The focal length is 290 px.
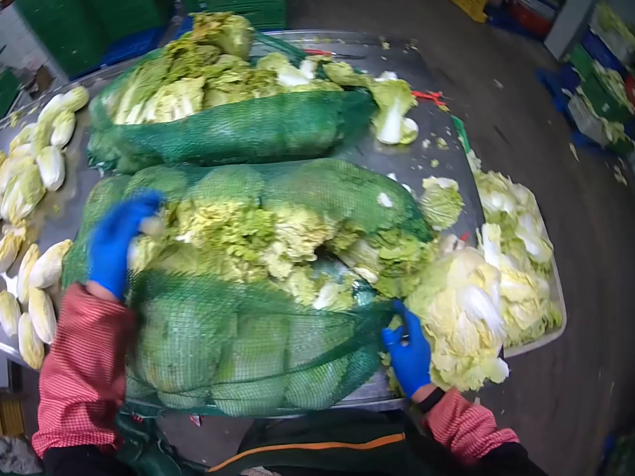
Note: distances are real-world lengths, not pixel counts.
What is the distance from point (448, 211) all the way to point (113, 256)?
0.494 m

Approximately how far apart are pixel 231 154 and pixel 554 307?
1.067 meters

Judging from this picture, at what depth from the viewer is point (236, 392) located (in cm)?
37.6

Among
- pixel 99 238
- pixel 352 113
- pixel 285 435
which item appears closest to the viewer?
pixel 99 238

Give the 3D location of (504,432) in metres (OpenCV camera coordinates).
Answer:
(0.286, 0.283, 0.287)

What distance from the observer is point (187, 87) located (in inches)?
20.23

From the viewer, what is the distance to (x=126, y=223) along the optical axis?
0.854 feet

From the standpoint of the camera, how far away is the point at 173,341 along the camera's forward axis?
0.320 meters

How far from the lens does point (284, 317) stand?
19.37 inches

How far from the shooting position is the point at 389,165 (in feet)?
2.207

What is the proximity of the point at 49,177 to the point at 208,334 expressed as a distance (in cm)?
80.1

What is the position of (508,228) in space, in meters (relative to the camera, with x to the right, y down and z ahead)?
(0.579, -0.028, 0.737)

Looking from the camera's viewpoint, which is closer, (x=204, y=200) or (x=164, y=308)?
(x=164, y=308)

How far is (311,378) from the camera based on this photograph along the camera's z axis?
42.8 cm

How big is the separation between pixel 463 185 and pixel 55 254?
103.5cm

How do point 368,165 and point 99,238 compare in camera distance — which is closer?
point 99,238

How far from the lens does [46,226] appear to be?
0.649m

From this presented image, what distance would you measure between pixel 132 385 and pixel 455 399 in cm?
53.3

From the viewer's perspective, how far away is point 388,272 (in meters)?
0.513

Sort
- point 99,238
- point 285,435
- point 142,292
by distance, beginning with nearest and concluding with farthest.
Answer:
1. point 99,238
2. point 142,292
3. point 285,435

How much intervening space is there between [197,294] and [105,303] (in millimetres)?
130

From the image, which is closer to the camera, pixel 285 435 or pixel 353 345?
pixel 285 435

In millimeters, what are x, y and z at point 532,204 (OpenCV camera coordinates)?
(799, -124, 848)
